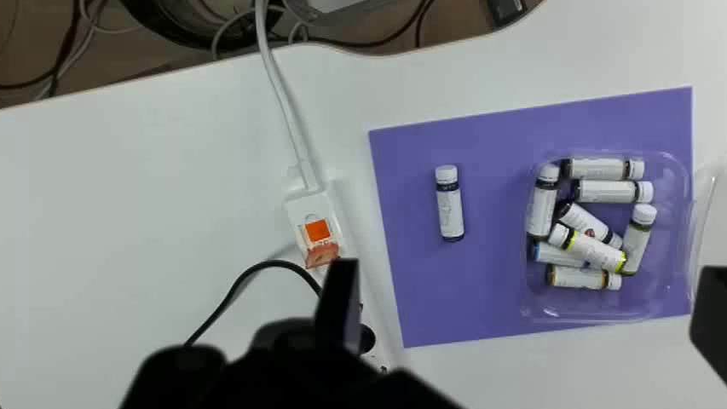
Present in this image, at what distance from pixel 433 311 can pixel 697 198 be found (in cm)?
30.9

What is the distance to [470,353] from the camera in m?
0.719

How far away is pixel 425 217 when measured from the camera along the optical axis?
0.665 meters

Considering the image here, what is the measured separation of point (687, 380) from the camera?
2.332 ft

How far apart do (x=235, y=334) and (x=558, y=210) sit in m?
0.390

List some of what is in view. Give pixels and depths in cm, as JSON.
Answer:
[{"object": "container", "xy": [654, 299], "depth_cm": 67.8}]

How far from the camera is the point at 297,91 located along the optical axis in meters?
0.631

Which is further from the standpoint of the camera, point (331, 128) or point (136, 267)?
point (136, 267)

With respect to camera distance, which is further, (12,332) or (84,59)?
(84,59)

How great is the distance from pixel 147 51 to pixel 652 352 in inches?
45.36

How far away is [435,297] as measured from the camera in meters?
0.697

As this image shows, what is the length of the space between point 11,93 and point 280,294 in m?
1.067

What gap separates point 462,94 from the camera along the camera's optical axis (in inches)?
24.38

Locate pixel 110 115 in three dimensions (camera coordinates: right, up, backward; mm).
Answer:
(-252, 89, -652)

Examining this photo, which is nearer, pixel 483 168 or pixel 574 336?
pixel 483 168

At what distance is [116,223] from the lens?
27.25 inches

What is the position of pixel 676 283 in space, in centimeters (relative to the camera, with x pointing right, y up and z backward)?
(34.8, -8.8, -67.0)

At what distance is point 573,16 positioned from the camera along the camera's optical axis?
0.586 m
